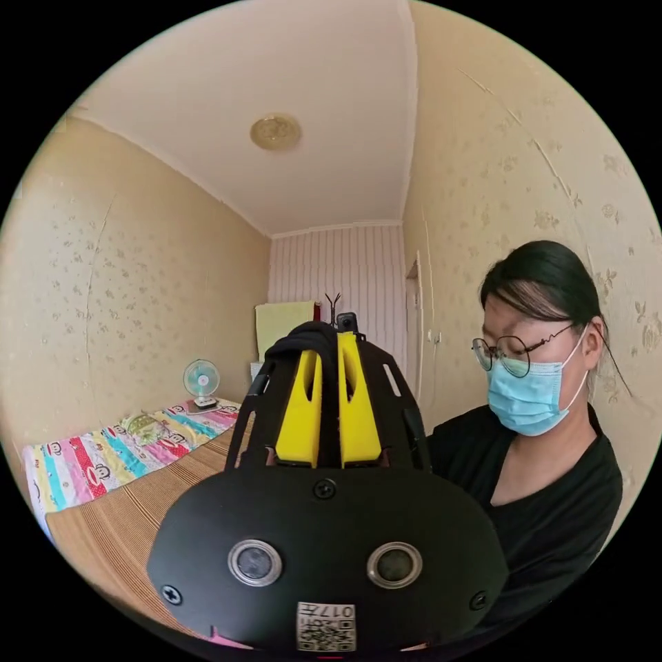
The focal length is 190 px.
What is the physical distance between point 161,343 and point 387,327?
2.813m

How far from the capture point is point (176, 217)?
1341mm

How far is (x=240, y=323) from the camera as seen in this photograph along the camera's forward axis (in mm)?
2547

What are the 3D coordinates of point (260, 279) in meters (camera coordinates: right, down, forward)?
(-1.187, -0.943, 2.927)

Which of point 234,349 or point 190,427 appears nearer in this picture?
point 190,427

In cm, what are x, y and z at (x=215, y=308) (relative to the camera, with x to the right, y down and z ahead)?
(-143.0, -35.8, 208.4)

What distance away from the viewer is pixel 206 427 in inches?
49.71

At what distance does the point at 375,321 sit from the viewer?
9.383 ft

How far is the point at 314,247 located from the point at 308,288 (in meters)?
0.702

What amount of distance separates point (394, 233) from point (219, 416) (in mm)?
3348

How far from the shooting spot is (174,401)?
58.75 inches

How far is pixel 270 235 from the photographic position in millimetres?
3062

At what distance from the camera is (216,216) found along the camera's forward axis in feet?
6.187

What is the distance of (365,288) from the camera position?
9.404 ft

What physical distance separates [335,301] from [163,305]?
7.248 ft

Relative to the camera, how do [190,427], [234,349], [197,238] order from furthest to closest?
[234,349] > [197,238] > [190,427]

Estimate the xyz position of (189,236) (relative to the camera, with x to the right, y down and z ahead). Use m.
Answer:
(-1.542, -1.078, 1.566)

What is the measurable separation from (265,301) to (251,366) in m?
1.090

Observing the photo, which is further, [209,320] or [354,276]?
[354,276]

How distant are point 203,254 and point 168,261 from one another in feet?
1.560

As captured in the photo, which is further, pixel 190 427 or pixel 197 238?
pixel 197 238

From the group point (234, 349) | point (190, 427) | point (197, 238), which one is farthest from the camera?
point (234, 349)

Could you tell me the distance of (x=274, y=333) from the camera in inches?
109.74
